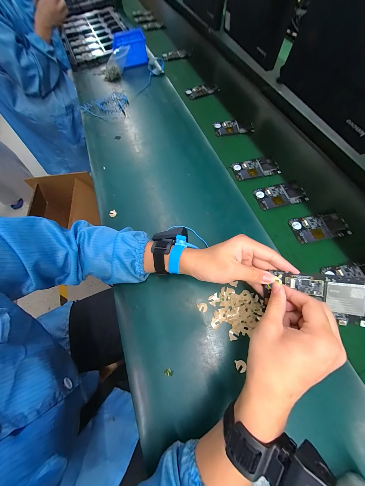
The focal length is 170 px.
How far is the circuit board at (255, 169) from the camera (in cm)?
46.4
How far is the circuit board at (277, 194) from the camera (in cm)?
42.5
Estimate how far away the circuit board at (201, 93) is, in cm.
62.9
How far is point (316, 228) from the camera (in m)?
0.380
